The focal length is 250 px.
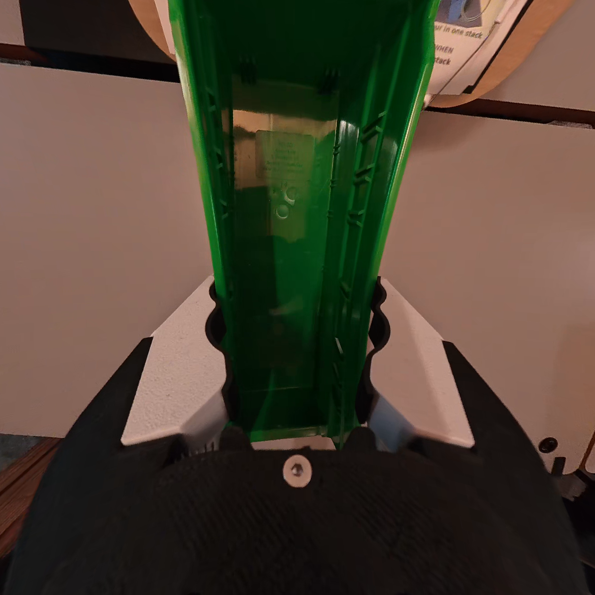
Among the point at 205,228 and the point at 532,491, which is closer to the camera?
the point at 532,491

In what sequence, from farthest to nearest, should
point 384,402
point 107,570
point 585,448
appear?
point 585,448, point 384,402, point 107,570

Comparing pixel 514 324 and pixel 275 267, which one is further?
pixel 514 324

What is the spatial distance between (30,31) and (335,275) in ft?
1.647

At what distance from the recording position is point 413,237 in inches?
14.93

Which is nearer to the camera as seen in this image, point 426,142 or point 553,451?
point 426,142

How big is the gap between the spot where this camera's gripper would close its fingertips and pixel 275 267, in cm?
6.6

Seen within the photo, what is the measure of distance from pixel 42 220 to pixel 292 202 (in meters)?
0.410

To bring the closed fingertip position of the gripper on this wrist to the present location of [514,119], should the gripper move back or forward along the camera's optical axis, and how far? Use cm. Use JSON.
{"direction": "forward", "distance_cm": 20.8}

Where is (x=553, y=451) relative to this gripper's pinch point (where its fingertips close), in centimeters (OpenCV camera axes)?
(48.3, 30.4, 31.8)

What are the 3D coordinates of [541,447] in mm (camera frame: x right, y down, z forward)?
(458, 281, 469)

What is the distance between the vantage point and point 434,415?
0.210 feet

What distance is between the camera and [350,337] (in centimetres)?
16.1

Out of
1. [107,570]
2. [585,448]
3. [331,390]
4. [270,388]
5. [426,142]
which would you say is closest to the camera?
[107,570]

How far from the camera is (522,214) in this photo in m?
0.371

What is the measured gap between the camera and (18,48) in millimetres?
322

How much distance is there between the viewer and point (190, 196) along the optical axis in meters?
0.363

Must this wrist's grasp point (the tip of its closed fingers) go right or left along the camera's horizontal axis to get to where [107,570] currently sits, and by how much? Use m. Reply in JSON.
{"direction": "left", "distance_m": 0.029}

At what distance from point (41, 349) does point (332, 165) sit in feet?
1.769

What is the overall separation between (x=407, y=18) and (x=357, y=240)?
0.102m

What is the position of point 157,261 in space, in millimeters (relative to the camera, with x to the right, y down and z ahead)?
(-215, -55, 385)

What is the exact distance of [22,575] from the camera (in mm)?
41

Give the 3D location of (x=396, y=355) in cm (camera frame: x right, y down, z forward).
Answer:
(3.2, 1.9, 8.1)

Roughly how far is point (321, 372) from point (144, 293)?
32.0 cm

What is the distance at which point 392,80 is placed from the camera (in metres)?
0.122

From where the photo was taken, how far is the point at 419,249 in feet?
1.257

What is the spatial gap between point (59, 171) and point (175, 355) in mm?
450
